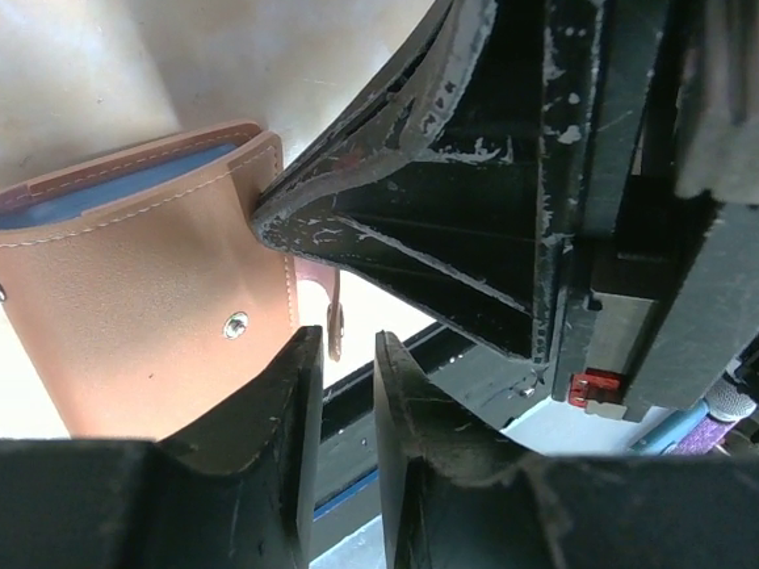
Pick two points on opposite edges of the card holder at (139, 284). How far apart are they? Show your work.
True span ~ 6.6 cm
Opposite edges: (17, 334), (275, 251)
Apparent span = sqrt((275 - 17)**2 + (334 - 251)**2) = 271 px
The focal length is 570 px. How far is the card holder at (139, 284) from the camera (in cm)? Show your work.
Depth = focal length * true span / apparent span = 570 * 6.6 / 271 = 13.9 cm
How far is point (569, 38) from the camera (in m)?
0.05
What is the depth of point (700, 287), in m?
0.06
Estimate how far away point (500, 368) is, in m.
0.33
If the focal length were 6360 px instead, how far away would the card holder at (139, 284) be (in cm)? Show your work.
Depth = focal length * true span / apparent span = 6360 * 6.6 / 271 = 154.9 cm
